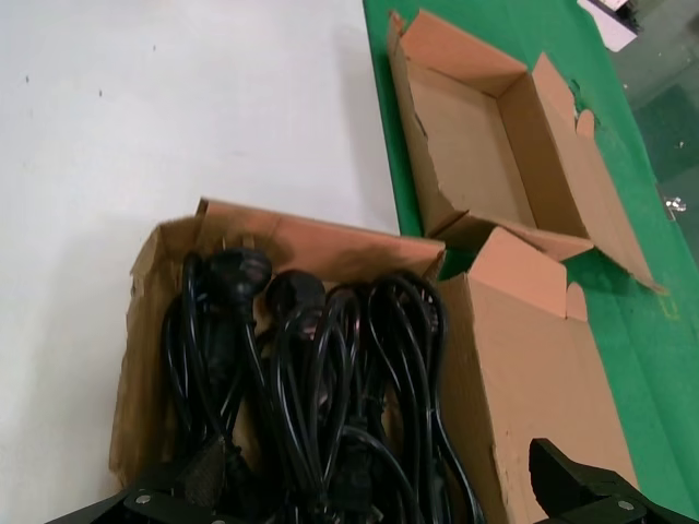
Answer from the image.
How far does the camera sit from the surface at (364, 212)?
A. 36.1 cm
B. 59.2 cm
A. 36.1 cm
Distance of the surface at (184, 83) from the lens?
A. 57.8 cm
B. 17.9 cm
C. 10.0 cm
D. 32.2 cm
D. 32.2 cm
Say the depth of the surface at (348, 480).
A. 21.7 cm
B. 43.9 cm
A. 21.7 cm
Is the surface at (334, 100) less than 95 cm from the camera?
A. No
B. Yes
B. Yes
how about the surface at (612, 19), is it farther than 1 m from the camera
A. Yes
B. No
A. Yes
